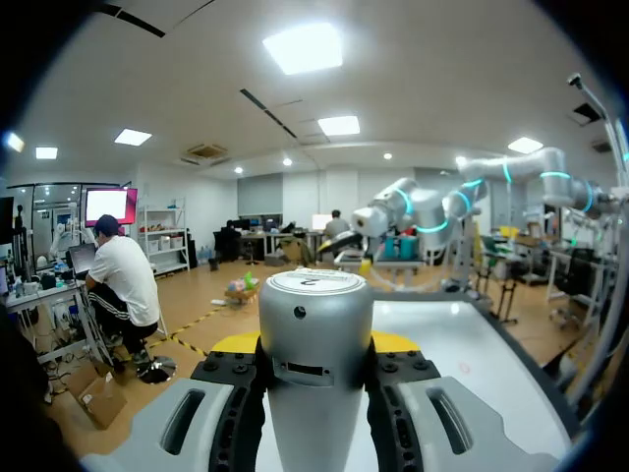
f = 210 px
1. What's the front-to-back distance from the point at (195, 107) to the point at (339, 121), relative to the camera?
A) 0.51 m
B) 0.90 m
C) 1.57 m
B)
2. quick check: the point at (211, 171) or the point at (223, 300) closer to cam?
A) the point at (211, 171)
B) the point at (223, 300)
B)
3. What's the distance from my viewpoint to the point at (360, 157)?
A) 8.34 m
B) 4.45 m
B)
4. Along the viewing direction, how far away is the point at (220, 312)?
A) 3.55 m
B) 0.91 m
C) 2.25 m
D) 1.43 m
C)
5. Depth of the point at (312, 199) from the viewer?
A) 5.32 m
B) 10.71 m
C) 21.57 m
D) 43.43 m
A)
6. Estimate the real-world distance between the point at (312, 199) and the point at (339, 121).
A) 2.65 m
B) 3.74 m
A)
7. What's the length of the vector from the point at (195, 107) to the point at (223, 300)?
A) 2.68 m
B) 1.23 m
A)
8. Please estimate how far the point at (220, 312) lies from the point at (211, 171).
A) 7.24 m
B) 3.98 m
B)
